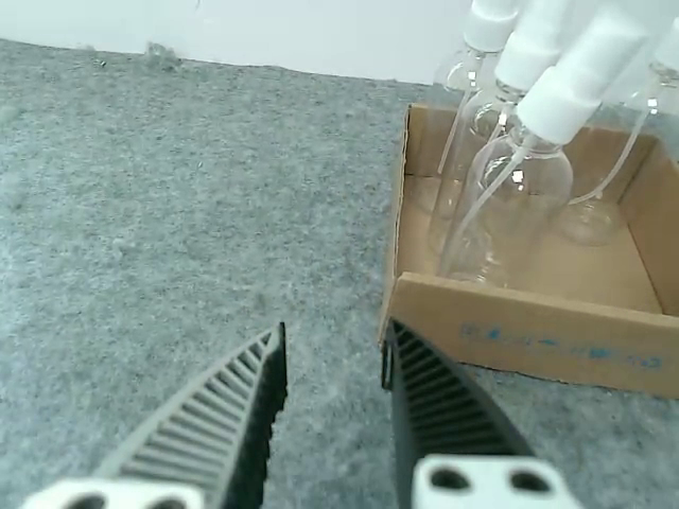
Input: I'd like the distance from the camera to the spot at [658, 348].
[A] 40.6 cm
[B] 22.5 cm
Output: B
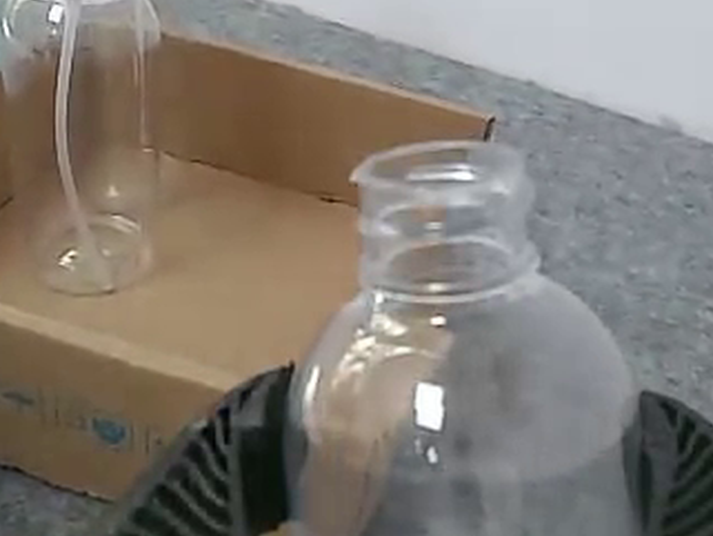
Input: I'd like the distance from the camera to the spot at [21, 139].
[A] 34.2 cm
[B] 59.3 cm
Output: A
